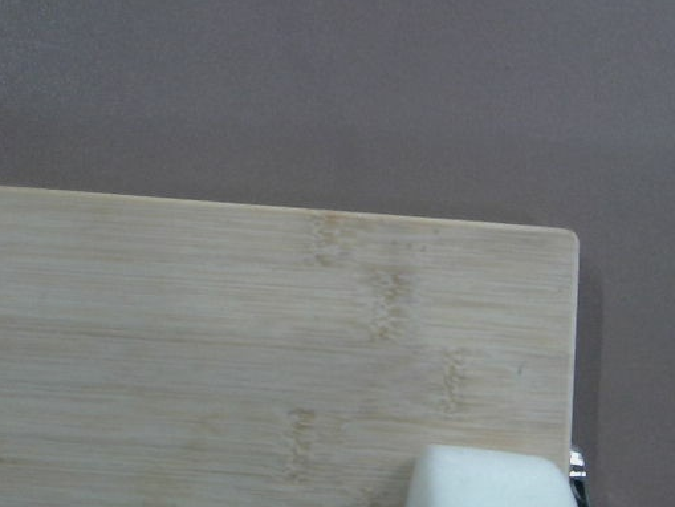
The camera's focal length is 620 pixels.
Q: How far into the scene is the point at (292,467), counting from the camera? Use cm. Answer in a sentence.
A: The camera sees the point at (292,467) at a depth of 16 centimetres.
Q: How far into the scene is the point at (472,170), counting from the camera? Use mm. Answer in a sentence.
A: The range from the camera to the point at (472,170) is 185 millimetres.
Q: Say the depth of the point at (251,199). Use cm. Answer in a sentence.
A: The point at (251,199) sits 19 centimetres from the camera.
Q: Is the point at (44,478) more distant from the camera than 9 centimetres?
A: yes
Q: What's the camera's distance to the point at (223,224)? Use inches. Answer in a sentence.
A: Looking through the camera, the point at (223,224) is about 7 inches away.
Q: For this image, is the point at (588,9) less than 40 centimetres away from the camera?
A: yes
